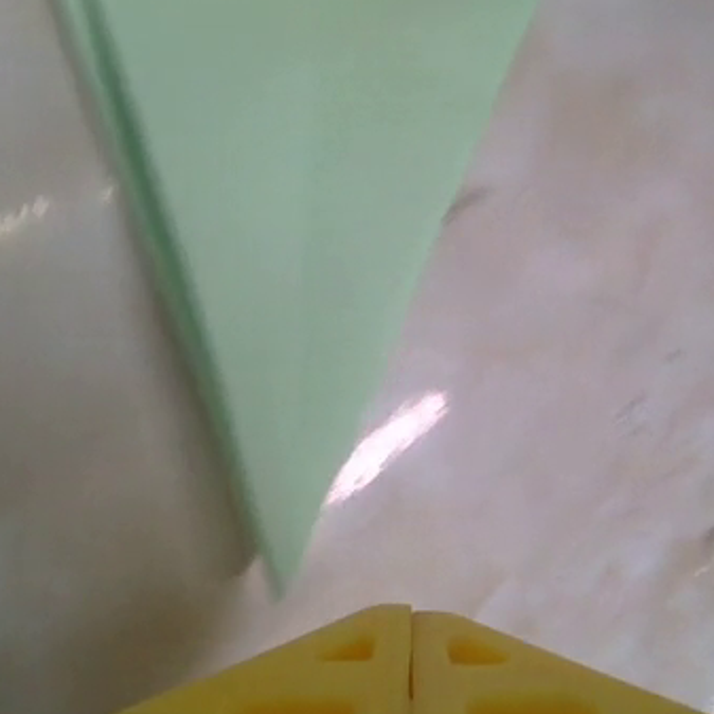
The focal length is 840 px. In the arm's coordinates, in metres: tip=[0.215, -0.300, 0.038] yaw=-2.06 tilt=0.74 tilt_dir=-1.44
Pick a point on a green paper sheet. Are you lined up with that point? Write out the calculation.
Green paper sheet: at (297, 11)
Going straight down, the gripper lands at: (298, 585)
Gap right in the picture ≈ -0.001 m
Gap up in the picture ≈ 0.078 m
Picture right, in the arm's axes = (cos(yaw), sin(yaw)) = (cos(-2.06), sin(-2.06)) = (-0.470, -0.883)
Picture up, in the arm's axes = (-sin(yaw), cos(yaw)) = (0.883, -0.470)
Move = gap right × picture right + gap up × picture up = -0.001 × (-0.470, -0.883) + 0.078 × (0.883, -0.470) = (0.069, -0.036) m
New position = tip + move = (0.215, -0.300) + (0.069, -0.036) = (0.284, -0.336) m
Length of the move = √(0.069² + (-0.036)²) = 0.078 m
Lined up (within 0.02 m)? 0.078 ≥ 0.02, so no
